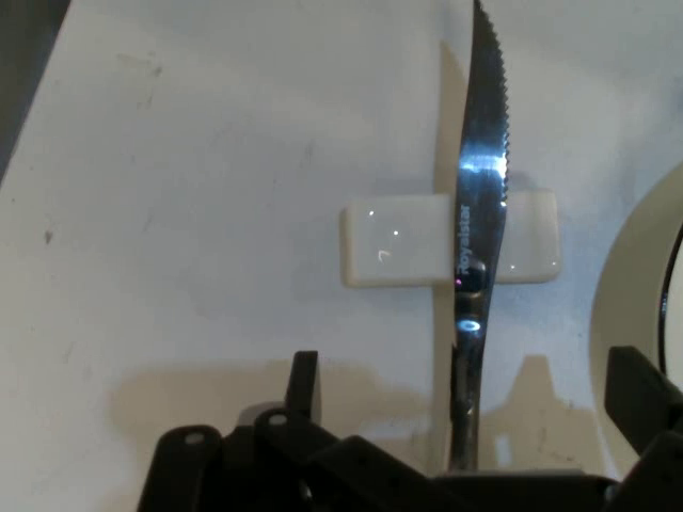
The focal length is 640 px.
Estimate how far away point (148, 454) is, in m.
0.237
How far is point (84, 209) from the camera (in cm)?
25.2
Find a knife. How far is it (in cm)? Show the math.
Location: (479, 181)
Edge pixels: (455, 235), (503, 236)
Size in pixels = sqrt((503 - 455)^2 + (236 - 235)^2) = 48 px
Real size ≈ 1.6 cm
Depth = focal length * real size / size in pixels = 640 * 1.6 / 48 = 21.3 cm
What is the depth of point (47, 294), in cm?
24.8
